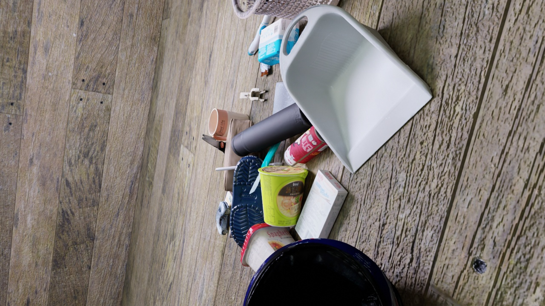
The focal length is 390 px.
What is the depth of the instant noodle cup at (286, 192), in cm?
88.1
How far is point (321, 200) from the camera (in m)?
0.794
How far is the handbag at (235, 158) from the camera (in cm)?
109.9
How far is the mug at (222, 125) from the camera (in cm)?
121.6
